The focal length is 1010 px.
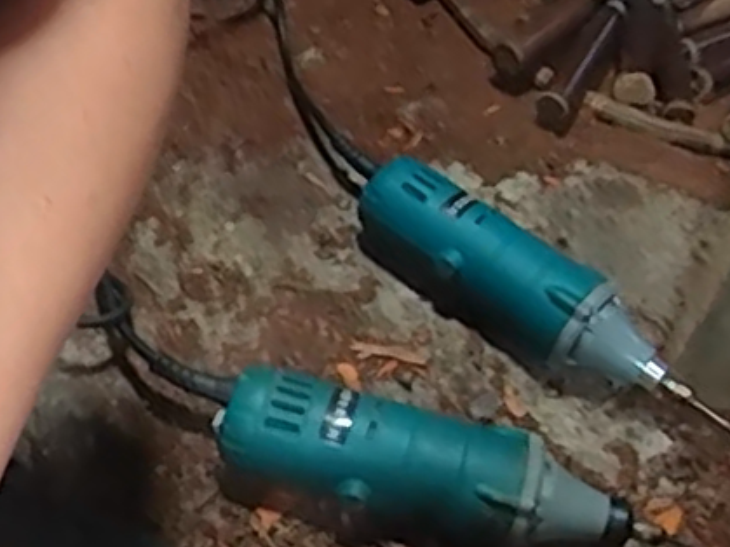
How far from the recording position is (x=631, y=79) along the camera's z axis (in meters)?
0.69

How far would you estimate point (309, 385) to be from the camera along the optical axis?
48.2cm

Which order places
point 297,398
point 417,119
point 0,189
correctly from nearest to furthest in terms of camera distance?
1. point 0,189
2. point 297,398
3. point 417,119

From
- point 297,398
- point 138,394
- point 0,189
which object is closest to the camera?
point 0,189

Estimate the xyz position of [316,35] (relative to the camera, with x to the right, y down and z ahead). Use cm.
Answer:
(-3.5, -17.0, 72.4)

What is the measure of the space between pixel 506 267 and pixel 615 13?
0.909ft

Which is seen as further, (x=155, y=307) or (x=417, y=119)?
(x=417, y=119)

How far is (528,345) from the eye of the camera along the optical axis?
1.841 feet

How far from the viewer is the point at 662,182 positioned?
67.7 centimetres

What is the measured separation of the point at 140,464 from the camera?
19.97 inches

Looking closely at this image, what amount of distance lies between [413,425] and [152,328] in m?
0.16

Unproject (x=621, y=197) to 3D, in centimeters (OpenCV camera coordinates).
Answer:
(16.6, -4.9, 65.9)

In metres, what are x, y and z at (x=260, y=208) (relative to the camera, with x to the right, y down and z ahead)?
(-0.064, -0.040, 0.619)

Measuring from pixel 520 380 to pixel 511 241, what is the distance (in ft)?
0.25

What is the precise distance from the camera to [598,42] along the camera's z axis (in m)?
0.74

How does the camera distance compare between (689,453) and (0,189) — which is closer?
(0,189)

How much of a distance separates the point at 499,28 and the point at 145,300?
33.8 centimetres

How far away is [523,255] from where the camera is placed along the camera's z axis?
1.820ft

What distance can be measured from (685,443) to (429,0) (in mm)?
384

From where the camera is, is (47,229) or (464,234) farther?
(464,234)

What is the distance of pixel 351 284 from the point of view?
588 millimetres

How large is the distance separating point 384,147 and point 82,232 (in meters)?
0.42

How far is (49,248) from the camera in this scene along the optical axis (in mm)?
249
